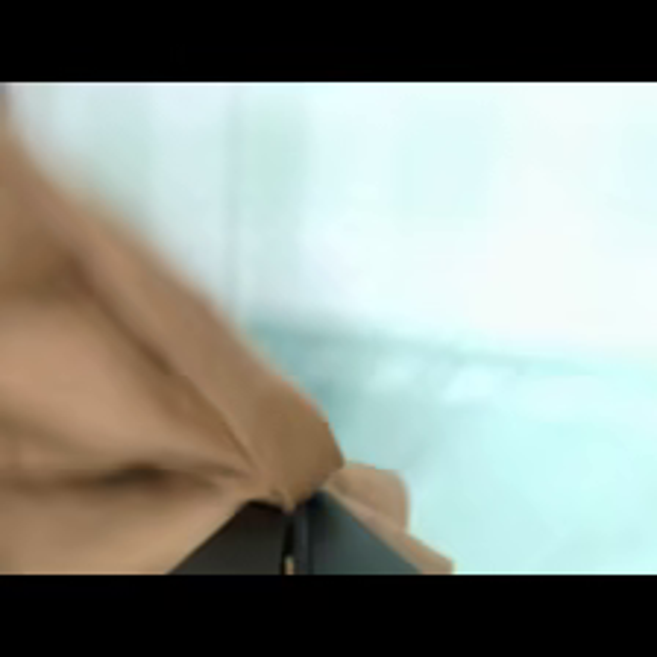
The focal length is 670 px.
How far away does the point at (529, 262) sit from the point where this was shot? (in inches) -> 10.6 inches
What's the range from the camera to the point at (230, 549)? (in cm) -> 14.2 centimetres
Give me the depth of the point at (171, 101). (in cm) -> 31.4 centimetres
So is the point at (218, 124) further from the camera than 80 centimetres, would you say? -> no
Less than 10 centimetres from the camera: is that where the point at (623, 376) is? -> no
